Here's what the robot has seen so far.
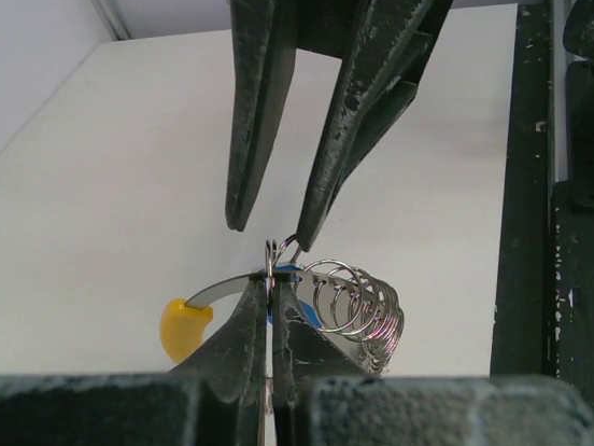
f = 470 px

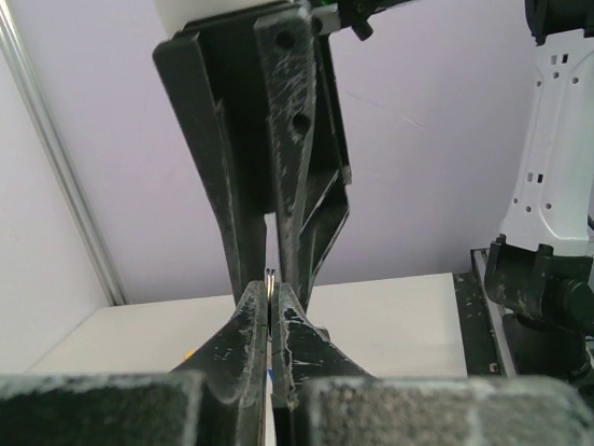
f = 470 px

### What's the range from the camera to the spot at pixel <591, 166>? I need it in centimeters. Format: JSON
{"estimate_cm": 41.4}

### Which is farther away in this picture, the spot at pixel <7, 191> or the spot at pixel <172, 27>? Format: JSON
{"estimate": "spot at pixel <7, 191>"}

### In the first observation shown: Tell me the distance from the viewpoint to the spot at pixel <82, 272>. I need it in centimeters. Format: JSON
{"estimate_cm": 48.4}

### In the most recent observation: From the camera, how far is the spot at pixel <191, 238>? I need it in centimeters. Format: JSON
{"estimate_cm": 90.6}

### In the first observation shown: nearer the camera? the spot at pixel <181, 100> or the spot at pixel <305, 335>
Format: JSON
{"estimate": "spot at pixel <305, 335>"}

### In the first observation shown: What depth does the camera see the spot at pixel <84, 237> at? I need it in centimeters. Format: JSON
{"estimate_cm": 51.9}

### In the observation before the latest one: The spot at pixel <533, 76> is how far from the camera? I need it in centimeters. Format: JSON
{"estimate_cm": 51.7}

